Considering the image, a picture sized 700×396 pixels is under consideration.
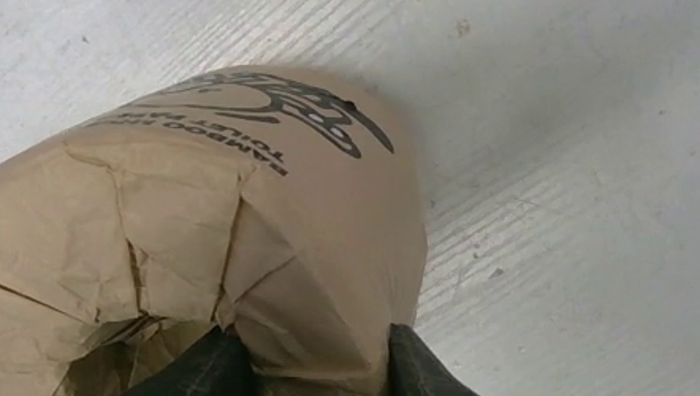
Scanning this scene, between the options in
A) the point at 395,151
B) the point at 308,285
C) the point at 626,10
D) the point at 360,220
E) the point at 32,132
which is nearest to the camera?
the point at 308,285

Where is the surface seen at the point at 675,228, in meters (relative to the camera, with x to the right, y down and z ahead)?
(0.118, 0.011, 0.249)

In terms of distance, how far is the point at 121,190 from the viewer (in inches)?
4.56

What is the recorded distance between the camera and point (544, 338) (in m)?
0.26

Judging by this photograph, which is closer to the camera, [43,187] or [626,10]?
[43,187]

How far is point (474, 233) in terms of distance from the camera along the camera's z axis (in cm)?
25.5

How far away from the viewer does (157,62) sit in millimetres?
251

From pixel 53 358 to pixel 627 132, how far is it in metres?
0.20

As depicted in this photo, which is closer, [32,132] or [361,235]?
[361,235]

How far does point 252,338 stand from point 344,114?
2.76 inches

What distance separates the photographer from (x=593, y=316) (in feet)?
0.85

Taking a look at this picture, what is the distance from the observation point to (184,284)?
0.12 m

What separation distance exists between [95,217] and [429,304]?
0.550ft

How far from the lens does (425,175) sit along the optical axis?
252 millimetres

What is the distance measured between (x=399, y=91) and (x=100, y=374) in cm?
15.0

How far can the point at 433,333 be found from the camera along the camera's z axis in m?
0.27

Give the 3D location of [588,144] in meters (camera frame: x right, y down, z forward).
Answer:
(0.084, -0.018, 0.245)

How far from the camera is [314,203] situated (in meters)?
0.12

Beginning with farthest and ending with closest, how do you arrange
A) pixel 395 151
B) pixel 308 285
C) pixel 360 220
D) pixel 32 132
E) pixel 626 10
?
pixel 32 132, pixel 626 10, pixel 395 151, pixel 360 220, pixel 308 285

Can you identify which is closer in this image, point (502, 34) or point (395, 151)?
point (395, 151)

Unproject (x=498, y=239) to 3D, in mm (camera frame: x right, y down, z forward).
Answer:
(55, 16, 255)

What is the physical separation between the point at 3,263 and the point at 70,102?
5.91 inches
